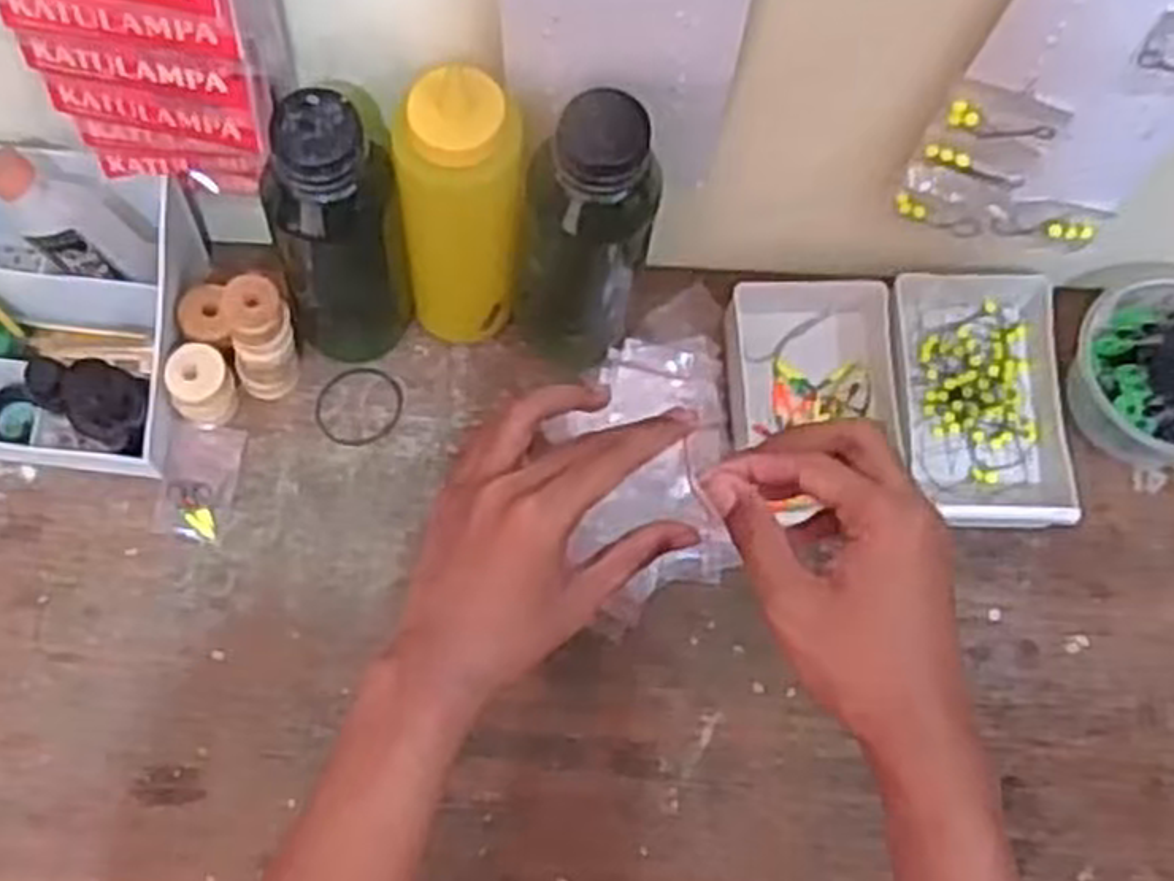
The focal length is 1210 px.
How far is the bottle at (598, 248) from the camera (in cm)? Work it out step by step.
Edges: (610, 87), (562, 374)
Real span: about 14.5 cm
Span in pixels = sqrt((610 - 562)^2 + (374 - 87)^2) = 291 px
Distance = focal length * real span / span in pixels = 1210 * 14.5 / 291 = 60.3 cm
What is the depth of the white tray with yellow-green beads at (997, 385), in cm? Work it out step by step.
Edges: (970, 275), (999, 529)
Real span: about 13.9 cm
Span in pixels = sqrt((999 - 970)^2 + (529 - 275)^2) = 256 px
Distance = focal length * real span / span in pixels = 1210 * 13.9 / 256 = 65.7 cm
